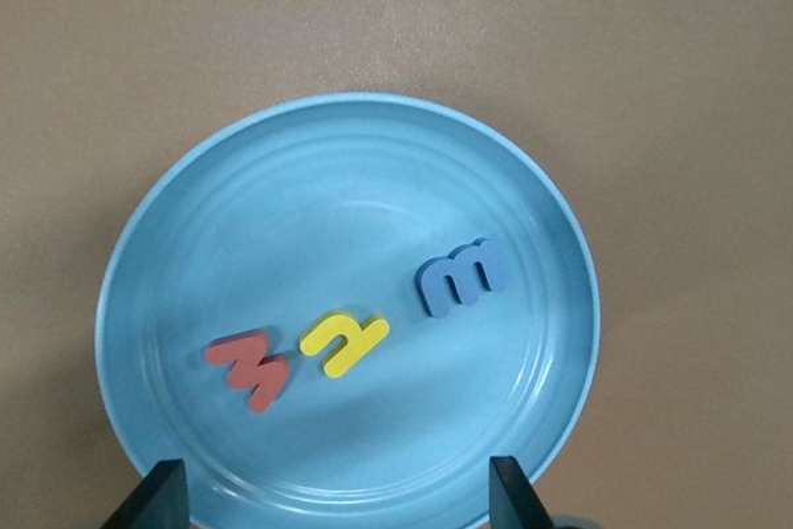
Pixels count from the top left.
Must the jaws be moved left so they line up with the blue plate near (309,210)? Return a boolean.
True
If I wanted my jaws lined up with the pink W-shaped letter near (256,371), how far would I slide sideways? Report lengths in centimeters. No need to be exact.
4 cm to the left
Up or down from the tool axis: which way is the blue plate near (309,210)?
Up
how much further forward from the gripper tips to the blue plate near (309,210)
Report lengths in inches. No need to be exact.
2 in
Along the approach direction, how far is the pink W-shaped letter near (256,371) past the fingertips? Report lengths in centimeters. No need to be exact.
5 cm
